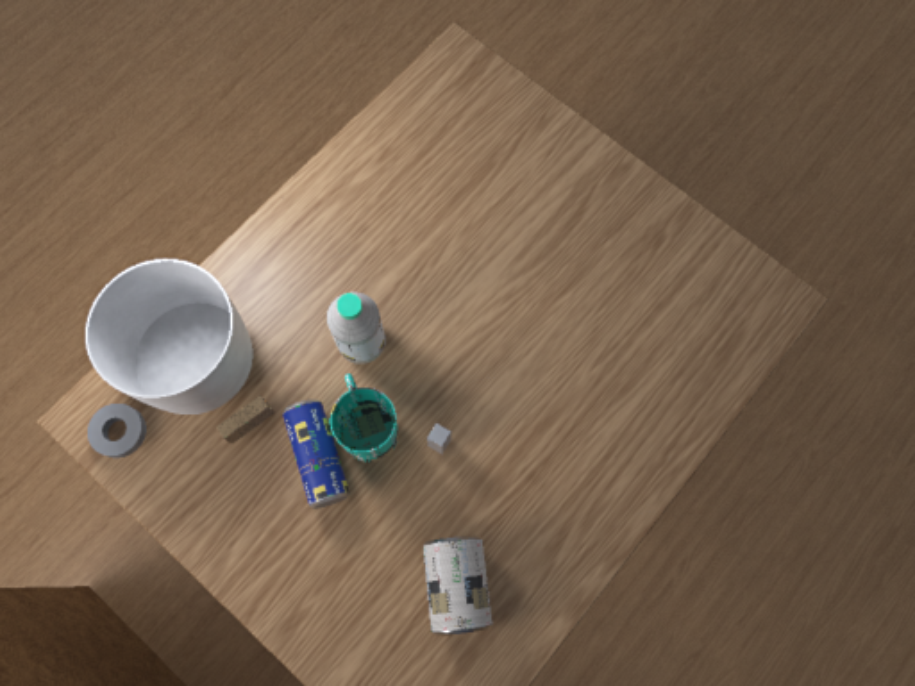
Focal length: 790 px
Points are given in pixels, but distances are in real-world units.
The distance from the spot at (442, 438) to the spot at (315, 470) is 16.5 centimetres.
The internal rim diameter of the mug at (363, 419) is 7.7 centimetres.
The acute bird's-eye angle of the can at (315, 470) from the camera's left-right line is 71 degrees.
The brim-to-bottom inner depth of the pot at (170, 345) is 13.5 centimetres.
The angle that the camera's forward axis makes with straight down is 17 degrees.
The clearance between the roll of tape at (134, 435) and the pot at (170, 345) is 2.0 centimetres.
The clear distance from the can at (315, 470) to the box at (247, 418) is 1.8 centimetres.
